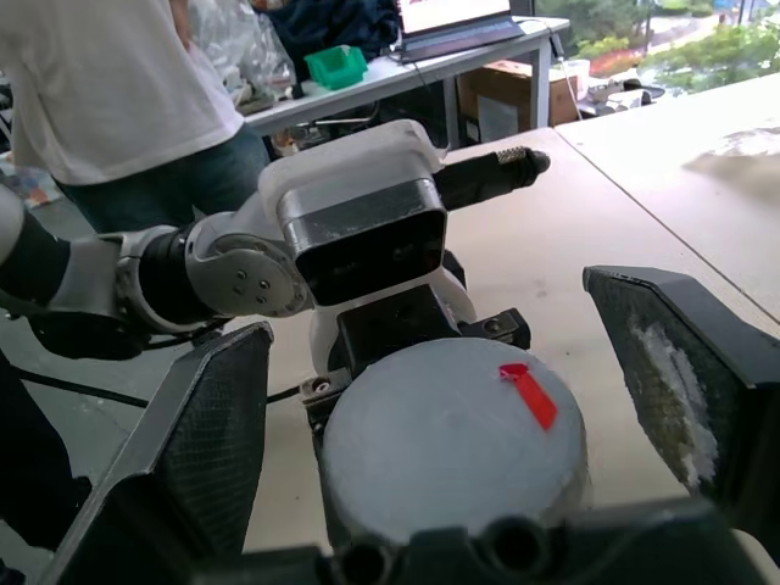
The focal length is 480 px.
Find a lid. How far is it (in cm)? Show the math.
Location: (444, 433)
Endpoints: (322, 452), (582, 423)
Size in the image = √((582 - 322)² + (452 - 423)²) = 262 px
Actual size ≈ 4.8 cm
Distance = focal length × actual size / size in the image = 480 × 4.8 / 262 = 8.8 cm
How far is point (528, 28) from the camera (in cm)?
130.0
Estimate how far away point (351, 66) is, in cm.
126.9
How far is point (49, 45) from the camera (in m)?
0.838
